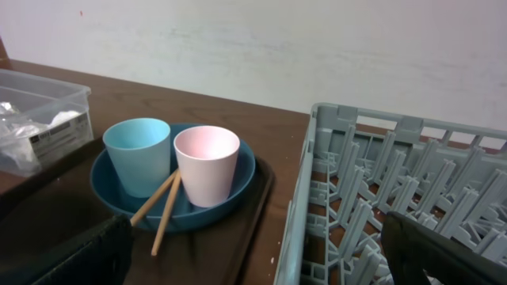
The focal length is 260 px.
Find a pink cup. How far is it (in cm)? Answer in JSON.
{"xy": [207, 143], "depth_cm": 32.7}
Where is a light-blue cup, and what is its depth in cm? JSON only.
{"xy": [136, 138], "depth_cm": 33.2}
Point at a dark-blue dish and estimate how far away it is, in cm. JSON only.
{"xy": [191, 217], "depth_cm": 26.6}
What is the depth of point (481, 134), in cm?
34.8
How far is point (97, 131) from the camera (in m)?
0.471
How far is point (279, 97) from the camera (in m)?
0.607
